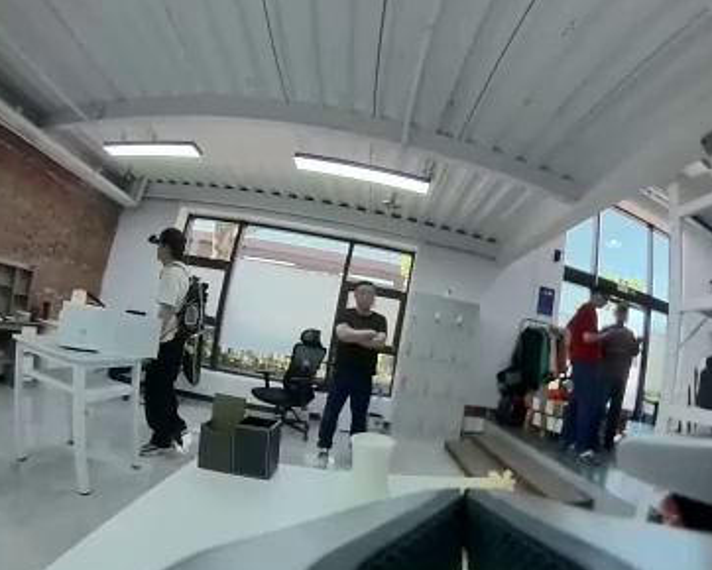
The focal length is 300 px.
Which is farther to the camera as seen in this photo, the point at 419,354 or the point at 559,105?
the point at 419,354

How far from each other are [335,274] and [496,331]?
2460 mm

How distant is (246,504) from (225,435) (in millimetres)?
171

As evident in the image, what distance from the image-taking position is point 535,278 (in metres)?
3.94

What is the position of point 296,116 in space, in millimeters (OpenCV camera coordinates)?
(-528, -1336, 2392)

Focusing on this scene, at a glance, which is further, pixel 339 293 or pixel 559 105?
pixel 339 293

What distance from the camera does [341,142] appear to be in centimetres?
287.8

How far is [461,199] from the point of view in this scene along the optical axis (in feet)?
10.72

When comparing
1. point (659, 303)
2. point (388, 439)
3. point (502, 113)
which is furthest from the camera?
point (659, 303)

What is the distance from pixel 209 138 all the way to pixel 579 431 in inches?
189.33

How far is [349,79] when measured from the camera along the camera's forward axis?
2.07 metres

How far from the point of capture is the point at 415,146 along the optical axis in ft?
7.55

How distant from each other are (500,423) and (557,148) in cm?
310.5

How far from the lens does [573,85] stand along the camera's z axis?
55.72 inches

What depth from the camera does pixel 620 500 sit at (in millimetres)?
1019

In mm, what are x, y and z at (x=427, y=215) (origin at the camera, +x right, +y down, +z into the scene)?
(907, -945, 3882)

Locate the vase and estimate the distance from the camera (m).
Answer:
(372,458), 0.339 m

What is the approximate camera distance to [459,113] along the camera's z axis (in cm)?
206.0
